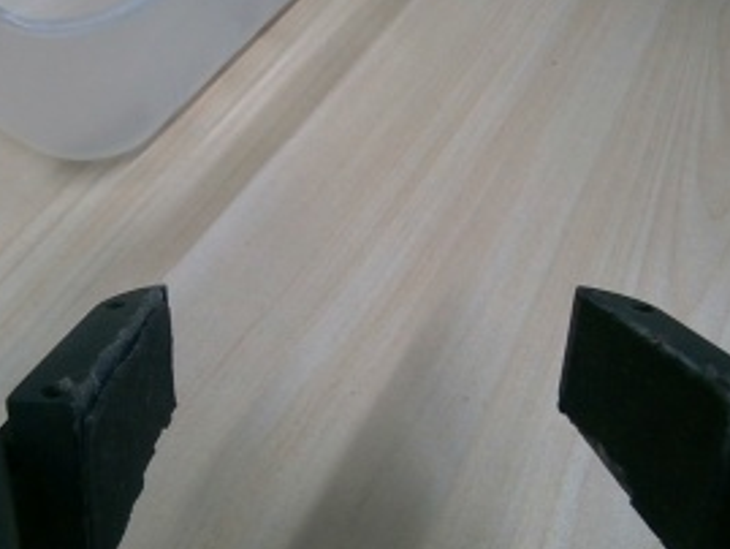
(1) What is the depth value of the tub near (55, 55)?
(A) 412 millimeters
(B) 217 millimeters
(C) 785 millimeters
(D) 114 millimeters
Solution: D
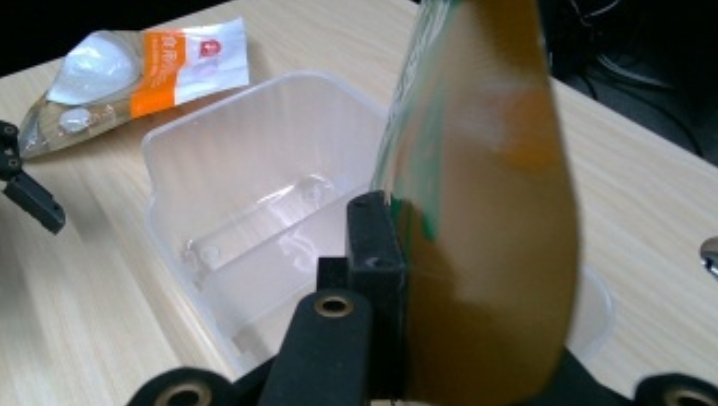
(2) What is the depth value of the tub near (238, 195)?
(A) 129 millimeters
(B) 336 millimeters
(C) 208 millimeters
Solution: B
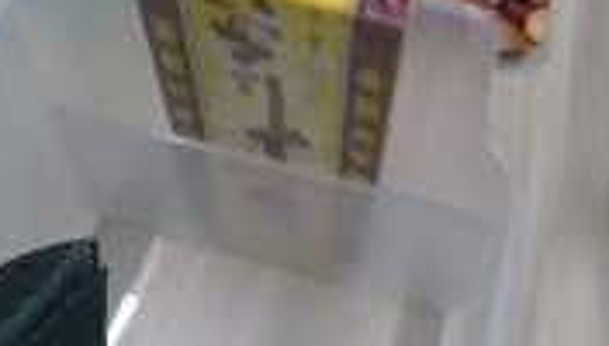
(3) What is the depth value of the point at (226, 153)?
(A) 205 millimeters
(B) 60 millimeters
(C) 111 millimeters
Solution: A
